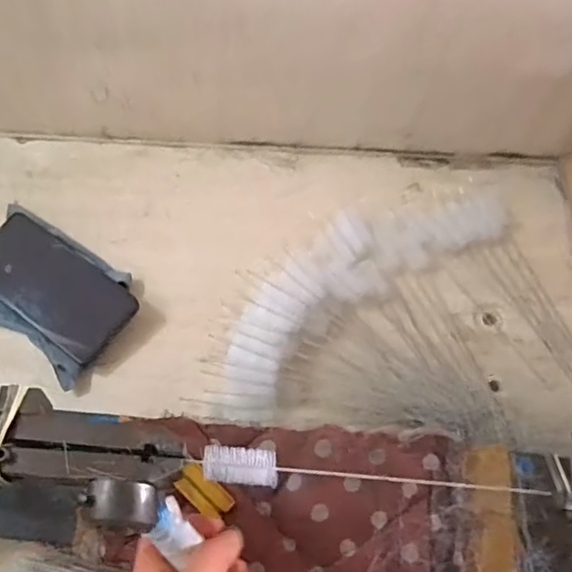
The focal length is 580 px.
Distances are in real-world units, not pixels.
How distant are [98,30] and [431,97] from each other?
0.308 meters

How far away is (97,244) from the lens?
537 millimetres

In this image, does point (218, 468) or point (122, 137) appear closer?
point (218, 468)

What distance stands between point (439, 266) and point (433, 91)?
159 millimetres

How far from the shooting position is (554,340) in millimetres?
558

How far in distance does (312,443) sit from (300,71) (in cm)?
33.5

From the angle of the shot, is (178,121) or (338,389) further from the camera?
(178,121)

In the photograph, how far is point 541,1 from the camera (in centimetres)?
53.4

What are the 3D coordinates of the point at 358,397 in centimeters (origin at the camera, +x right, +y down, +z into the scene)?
(5.6, 9.7, 50.1)

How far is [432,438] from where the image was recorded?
426 mm

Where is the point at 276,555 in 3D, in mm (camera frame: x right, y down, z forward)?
(-7, 187, 386)

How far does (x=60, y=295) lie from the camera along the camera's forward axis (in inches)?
19.71

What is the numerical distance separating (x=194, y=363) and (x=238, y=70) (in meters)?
0.269

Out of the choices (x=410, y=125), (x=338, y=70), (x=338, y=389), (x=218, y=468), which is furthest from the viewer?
(x=410, y=125)

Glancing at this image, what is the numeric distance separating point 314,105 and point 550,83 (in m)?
0.208

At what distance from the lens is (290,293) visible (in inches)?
20.03

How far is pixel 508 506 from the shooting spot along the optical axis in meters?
0.425

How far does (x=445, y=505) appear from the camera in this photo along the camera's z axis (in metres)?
0.408

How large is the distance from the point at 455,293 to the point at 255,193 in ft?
0.681

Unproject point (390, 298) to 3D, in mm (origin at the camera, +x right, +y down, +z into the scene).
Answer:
(88, 16, 552)

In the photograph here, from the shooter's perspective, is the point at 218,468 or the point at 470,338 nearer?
the point at 218,468

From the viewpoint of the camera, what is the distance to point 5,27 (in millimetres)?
506

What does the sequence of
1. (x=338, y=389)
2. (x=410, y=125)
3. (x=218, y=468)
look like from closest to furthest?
(x=218, y=468)
(x=338, y=389)
(x=410, y=125)
